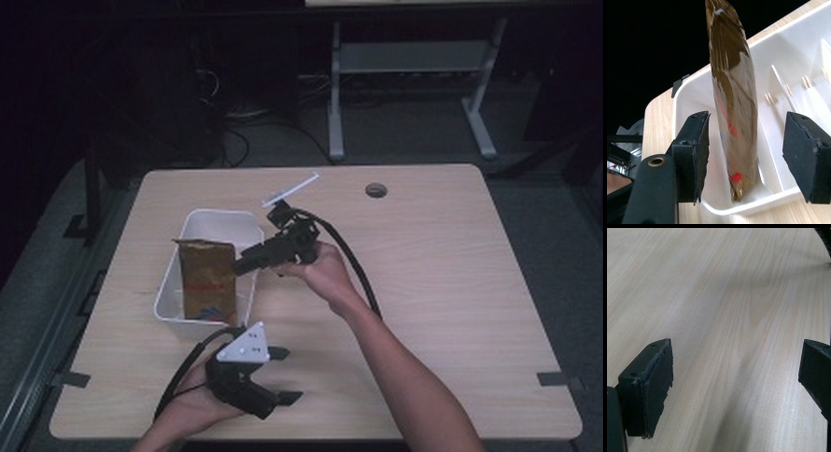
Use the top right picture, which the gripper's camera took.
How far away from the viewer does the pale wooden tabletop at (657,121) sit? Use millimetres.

395 mm

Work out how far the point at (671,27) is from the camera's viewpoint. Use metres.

0.908 m

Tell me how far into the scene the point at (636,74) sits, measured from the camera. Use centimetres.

109.7 cm

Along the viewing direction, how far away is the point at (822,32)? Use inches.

8.3 in

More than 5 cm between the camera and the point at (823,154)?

yes

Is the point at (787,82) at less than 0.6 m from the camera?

yes

